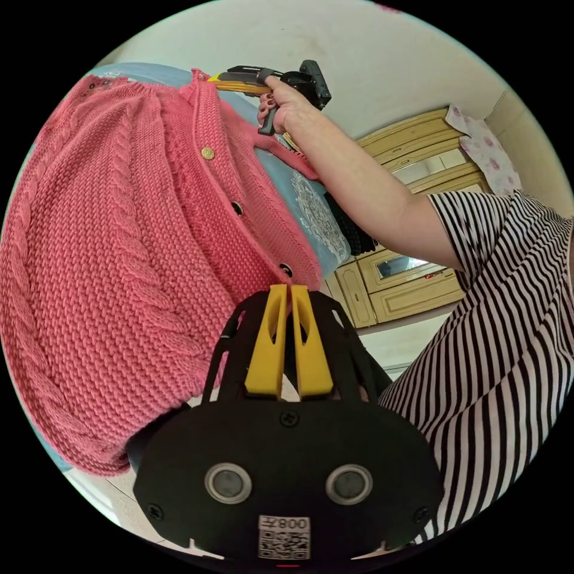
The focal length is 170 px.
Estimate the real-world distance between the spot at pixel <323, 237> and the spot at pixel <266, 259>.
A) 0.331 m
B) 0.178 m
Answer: A
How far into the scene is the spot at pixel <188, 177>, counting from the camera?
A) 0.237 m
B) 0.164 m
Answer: B
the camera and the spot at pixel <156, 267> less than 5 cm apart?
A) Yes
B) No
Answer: B
